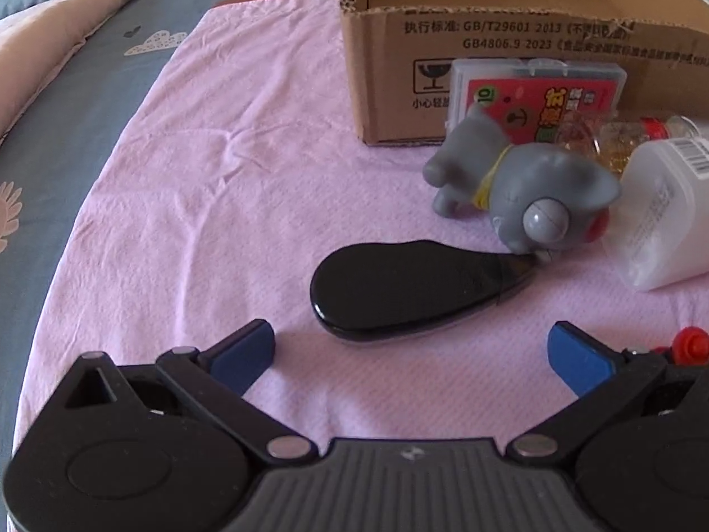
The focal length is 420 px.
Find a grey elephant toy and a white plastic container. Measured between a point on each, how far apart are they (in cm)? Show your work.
Grey elephant toy: pixel (546, 198), depth: about 14.1 cm
White plastic container: pixel (699, 203), depth: about 11.9 cm
Offset in the image plane: about 5.2 cm
Depth offset = 14.1 - 11.9 = 2.2 cm
Total distance = sqrt(offset in the image plane^2 + depth offset^2) = sqrt(5.2^2 + 2.2^2) = 5.6 cm
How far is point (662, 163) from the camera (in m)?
0.130
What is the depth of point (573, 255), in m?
0.174
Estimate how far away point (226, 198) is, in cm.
19.4
